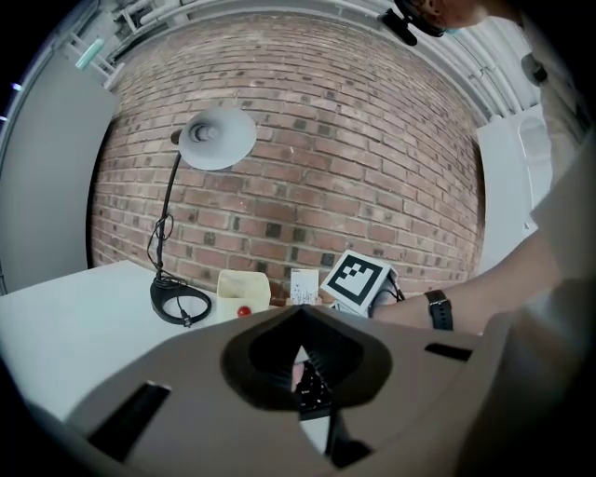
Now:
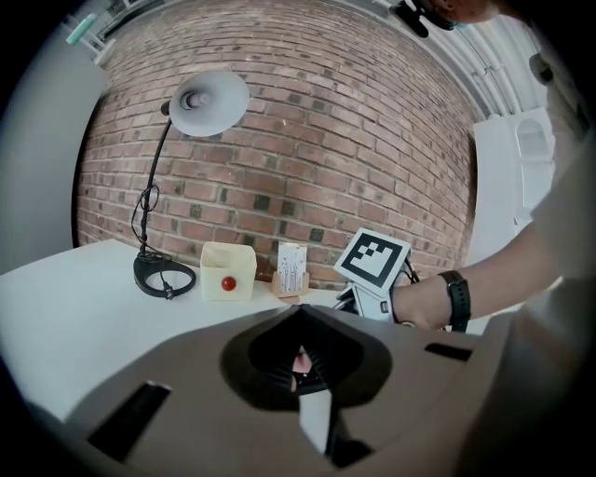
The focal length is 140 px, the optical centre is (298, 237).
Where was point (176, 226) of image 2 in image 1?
[190, 252]
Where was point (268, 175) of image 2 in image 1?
[278, 203]
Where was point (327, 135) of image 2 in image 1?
[334, 160]
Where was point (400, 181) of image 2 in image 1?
[409, 199]
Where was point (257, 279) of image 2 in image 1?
[271, 304]
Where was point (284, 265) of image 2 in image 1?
[297, 291]
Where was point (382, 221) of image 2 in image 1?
[392, 241]
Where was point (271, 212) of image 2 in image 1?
[282, 239]
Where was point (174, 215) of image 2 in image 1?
[189, 242]
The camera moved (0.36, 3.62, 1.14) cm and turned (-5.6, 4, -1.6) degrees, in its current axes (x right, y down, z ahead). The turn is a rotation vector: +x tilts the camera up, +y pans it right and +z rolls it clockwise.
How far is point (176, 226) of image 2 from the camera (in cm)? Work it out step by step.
In image 1: (190, 252)
Lens distortion: too large to triangulate
Depth ≈ 34.9 cm
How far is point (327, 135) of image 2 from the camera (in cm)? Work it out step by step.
In image 1: (334, 160)
Lens distortion: too large to triangulate
Depth ≈ 37.1 cm
